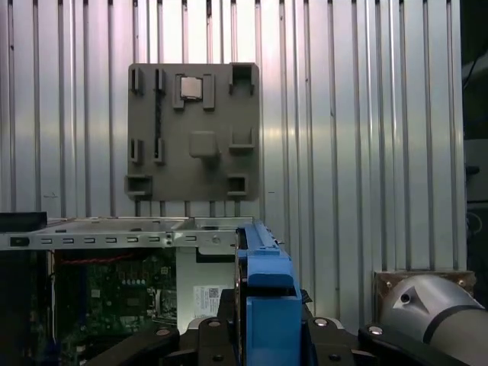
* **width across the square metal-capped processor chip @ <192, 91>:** 0.032 m
